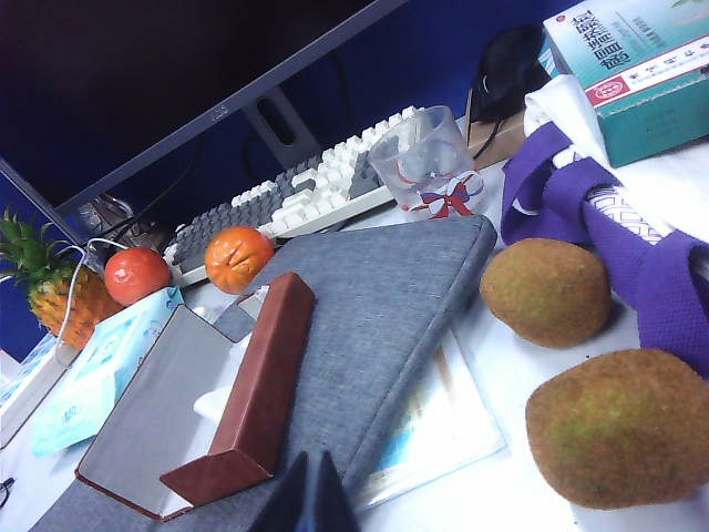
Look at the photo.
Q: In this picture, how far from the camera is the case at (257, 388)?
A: Approximately 29.4 cm.
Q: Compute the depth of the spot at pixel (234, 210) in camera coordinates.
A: Approximately 70.0 cm.
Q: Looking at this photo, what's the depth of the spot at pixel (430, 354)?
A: Approximately 29.9 cm.
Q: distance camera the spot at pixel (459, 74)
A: Approximately 60.9 cm.
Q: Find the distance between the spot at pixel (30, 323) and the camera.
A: Approximately 82.2 cm.
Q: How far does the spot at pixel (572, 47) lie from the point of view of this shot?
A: Approximately 31.8 cm.
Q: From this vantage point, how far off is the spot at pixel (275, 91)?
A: Approximately 63.2 cm.
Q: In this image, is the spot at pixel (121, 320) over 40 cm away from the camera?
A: Yes.
